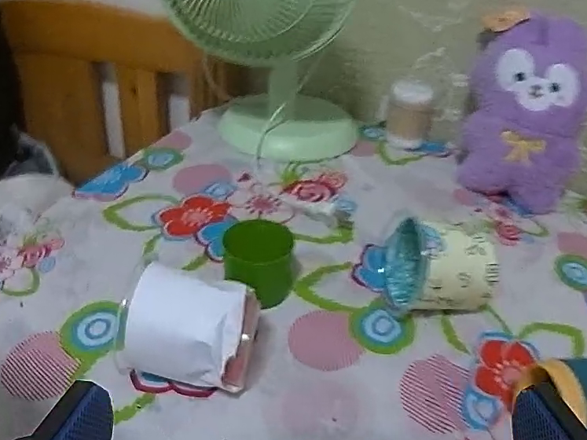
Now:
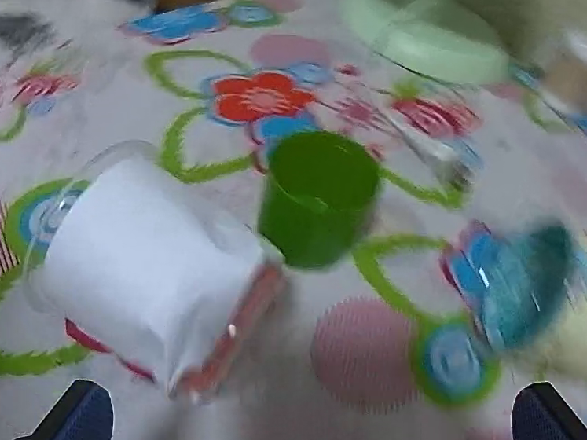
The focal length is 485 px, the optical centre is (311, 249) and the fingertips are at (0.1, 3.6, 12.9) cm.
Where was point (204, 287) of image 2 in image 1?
[222, 311]
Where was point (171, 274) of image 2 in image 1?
[203, 311]
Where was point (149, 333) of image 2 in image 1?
[201, 344]
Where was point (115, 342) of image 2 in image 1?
[180, 364]
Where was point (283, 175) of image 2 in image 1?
[234, 250]
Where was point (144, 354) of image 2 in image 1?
[199, 363]
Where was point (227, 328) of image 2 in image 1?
[241, 336]
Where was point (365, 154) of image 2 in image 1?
[279, 225]
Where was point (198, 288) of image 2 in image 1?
[220, 313]
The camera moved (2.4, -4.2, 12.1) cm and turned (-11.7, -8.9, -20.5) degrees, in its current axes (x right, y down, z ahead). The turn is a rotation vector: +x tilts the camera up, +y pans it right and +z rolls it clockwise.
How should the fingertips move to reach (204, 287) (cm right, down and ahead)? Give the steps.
In image 1: (222, 311)
Lens distortion: small
Corrected for the turn = (222, 311) rotated by (11.7, 8.9, 20.5) degrees = (299, 192)
Parallax in x = 299 - 204 = 95 px
Pixels from centre = 299 - 311 = -12 px
Depth = (focal length * move right - pixels from centre * move ahead) / parallax = (485 * 2.4 - (-12) * 12.1) / 95 = (1164 - (-145.2)) / 95 = 1309.2 / 95 = 13.8 cm
Right of the camera = (x - centre x) * depth / focal length = (204 - 311) * 13.8 / 485 = -3.0 cm
Down from the camera = (y - centre y) * depth / focal length = (287 - 249) * 13.8 / 485 = 1.1 cm
Offset = (right, down, depth) - fingertips = (-3.0, 1.1, 13.8) - (0.1, 3.6, 12.9) = (-3.1, -2.5, 0.9) cm
Between the fingers? no
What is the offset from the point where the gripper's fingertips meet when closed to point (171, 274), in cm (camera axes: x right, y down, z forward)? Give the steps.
In image 1: (203, 311)
Lens distortion: small
Corrected for the turn = (203, 311) rotated by (11.7, 8.9, 20.5) degrees = (282, 186)
Parallax in x = 282 - 171 = 111 px
Pixels from centre = 282 - 311 = -29 px
Depth = (focal length * move right - pixels from centre * move ahead) / parallax = (485 * 2.4 - (-29) * 12.1) / 111 = (1164 - (-350.9)) / 111 = 1514.9 / 111 = 13.6 cm
Right of the camera = (x - centre x) * depth / focal length = (171 - 311) * 13.6 / 485 = -3.9 cm
Down from the camera = (y - centre y) * depth / focal length = (274 - 249) * 13.6 / 485 = 0.7 cm
Offset = (right, down, depth) - fingertips = (-3.9, 0.7, 13.6) - (0.1, 3.6, 12.9) = (-4.0, -2.9, 0.7) cm
Between the fingers? no
